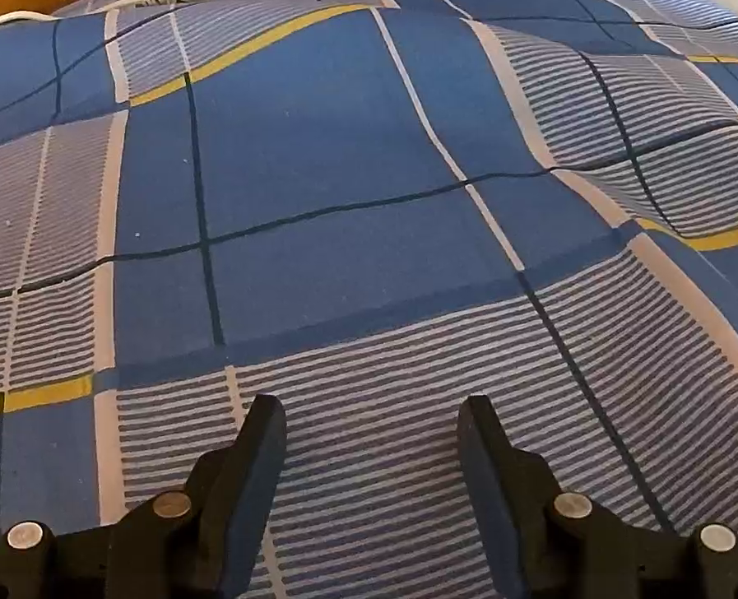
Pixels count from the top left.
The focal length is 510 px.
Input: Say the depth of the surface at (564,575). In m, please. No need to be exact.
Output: Around 0.06 m.
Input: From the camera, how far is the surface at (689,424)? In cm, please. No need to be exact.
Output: Around 11 cm.
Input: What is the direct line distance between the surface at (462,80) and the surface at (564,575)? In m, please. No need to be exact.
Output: Around 0.19 m.
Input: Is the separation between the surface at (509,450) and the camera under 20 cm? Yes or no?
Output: Yes.
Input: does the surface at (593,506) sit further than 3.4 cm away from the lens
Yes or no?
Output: Yes.
